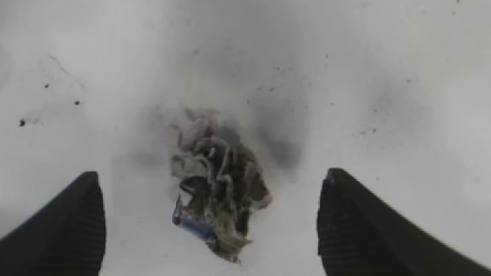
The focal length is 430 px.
displacement to the scrap near [215, 193], fingertip origin, gripper axes
I need it in inches. Answer in JSON. Count right and up and forward as positive.
Answer:
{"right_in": 0.1, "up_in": -0.1, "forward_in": -0.1}
